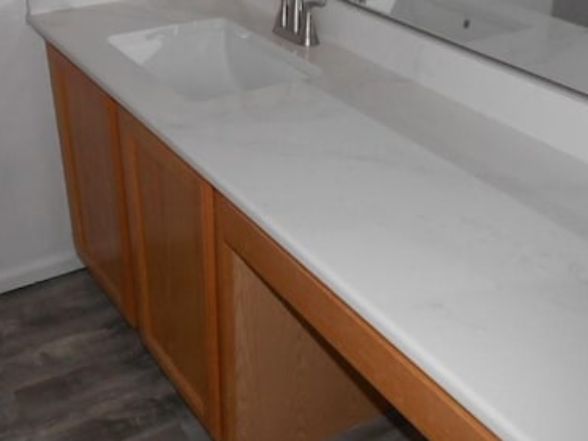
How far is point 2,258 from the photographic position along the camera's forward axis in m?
2.30

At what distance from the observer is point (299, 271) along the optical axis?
116cm

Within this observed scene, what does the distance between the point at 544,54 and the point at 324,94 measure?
0.44 metres

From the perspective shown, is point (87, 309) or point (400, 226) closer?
point (400, 226)

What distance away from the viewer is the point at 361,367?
1070mm

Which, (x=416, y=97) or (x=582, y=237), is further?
(x=416, y=97)

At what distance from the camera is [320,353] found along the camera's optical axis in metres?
1.66

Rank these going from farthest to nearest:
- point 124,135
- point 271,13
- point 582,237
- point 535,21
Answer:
point 271,13 → point 124,135 → point 535,21 → point 582,237

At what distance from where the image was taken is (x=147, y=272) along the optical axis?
1824mm

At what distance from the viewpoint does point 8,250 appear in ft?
7.55

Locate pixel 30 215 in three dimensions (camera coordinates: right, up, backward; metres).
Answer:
(-0.80, 0.01, -2.29)

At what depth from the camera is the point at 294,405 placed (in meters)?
1.69

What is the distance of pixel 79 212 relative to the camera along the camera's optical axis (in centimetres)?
225

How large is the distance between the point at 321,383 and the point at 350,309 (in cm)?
70

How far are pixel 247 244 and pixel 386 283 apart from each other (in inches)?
13.0

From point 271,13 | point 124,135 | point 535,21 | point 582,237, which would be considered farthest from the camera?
point 271,13

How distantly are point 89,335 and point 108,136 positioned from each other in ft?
2.18

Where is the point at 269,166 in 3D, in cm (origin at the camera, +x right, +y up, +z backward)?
(-4, 9, -133)

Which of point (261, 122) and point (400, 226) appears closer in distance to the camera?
point (400, 226)

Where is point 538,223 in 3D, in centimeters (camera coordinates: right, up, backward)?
(36, 0, -118)

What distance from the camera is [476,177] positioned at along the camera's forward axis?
1.30 meters

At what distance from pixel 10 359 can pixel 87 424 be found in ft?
1.17

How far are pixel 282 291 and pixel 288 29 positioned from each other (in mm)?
894
